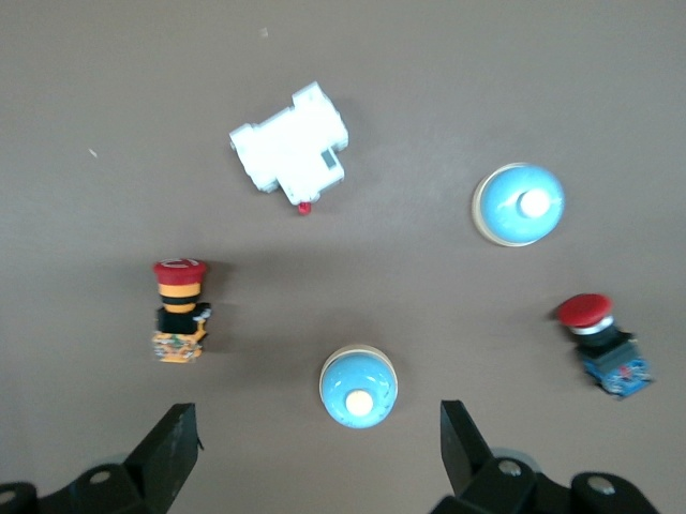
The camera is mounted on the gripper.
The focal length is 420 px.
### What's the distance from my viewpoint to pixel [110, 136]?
32.9 cm

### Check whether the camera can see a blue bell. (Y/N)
Y

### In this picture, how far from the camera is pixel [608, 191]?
33.0 cm

